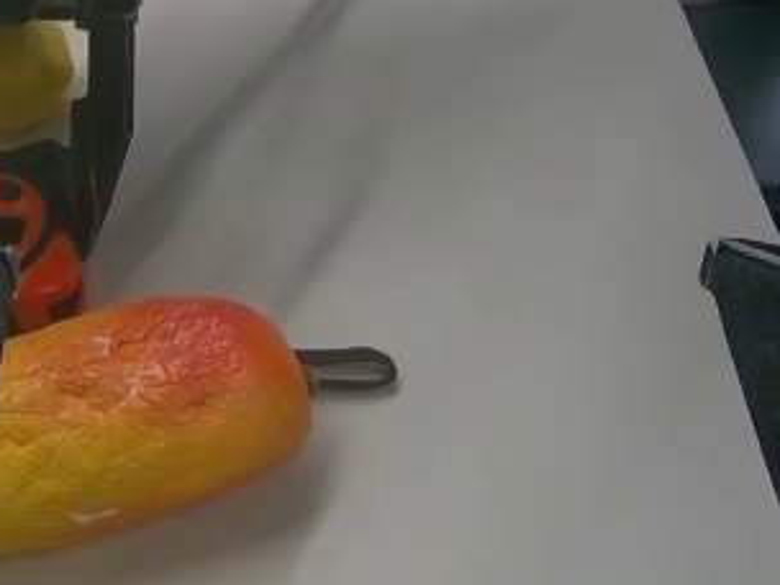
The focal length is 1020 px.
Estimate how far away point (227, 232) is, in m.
0.318
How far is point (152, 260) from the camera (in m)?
0.315
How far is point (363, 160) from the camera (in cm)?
33.0
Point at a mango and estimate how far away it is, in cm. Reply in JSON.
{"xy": [152, 406], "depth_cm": 23.1}
